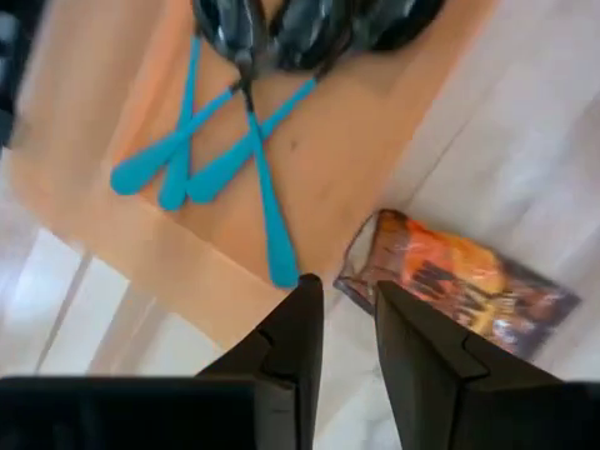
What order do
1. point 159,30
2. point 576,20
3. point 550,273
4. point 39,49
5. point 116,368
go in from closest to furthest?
point 576,20 < point 550,273 < point 159,30 < point 39,49 < point 116,368

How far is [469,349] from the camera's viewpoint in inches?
2.61

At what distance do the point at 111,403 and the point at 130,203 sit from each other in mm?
278

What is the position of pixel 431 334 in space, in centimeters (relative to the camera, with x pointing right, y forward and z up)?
(2.4, 7.2, -2.0)

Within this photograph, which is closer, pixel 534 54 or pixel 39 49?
pixel 534 54

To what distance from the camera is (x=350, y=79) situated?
23.0cm

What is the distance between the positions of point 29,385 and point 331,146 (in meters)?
0.218

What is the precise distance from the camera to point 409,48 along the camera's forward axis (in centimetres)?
21.8

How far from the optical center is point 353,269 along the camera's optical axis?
0.828 ft

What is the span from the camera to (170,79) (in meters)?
0.262

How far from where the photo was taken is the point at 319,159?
24.5 centimetres

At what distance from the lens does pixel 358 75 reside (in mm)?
228

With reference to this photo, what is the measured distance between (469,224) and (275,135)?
125 millimetres

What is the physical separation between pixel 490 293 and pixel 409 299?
6.28 inches

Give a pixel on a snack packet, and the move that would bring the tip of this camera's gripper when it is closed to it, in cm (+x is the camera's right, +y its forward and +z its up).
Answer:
[455,281], offset (7.2, 11.4, -1.2)

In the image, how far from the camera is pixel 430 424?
6.9 centimetres

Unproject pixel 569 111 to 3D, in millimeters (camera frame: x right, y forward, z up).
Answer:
(138, 202, 58)
